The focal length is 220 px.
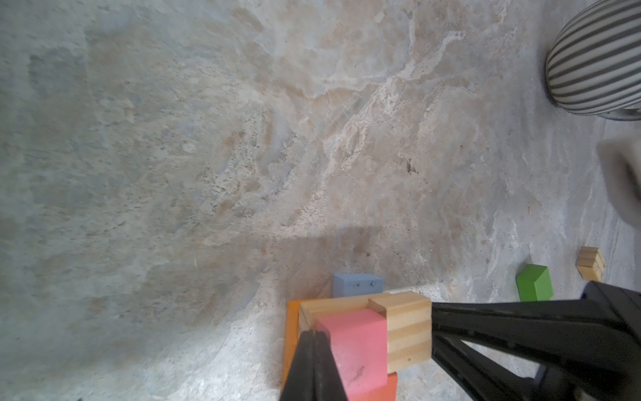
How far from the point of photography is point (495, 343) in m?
0.10

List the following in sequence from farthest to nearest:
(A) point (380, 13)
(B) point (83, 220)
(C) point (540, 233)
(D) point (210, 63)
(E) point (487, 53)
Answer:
(C) point (540, 233)
(E) point (487, 53)
(A) point (380, 13)
(D) point (210, 63)
(B) point (83, 220)

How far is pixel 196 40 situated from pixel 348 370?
0.538 feet

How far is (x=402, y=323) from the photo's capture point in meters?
0.11

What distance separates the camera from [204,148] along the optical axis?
115 mm

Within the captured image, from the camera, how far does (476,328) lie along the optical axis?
0.356ft

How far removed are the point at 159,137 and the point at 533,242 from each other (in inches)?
13.98

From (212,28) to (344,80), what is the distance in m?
0.08

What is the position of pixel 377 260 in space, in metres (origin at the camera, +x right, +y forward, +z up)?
(0.048, 0.160, -0.031)

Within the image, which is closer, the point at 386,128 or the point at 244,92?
the point at 244,92

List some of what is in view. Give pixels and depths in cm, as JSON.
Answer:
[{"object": "green block", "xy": [533, 286], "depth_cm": 21.9}]

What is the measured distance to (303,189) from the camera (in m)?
0.14

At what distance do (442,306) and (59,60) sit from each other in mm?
212

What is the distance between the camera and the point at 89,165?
0.318 ft

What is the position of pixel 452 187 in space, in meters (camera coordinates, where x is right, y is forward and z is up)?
(0.123, 0.193, 0.021)

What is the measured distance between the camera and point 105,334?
0.324 ft

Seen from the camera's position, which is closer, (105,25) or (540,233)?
(105,25)

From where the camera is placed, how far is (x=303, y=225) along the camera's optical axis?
137 mm
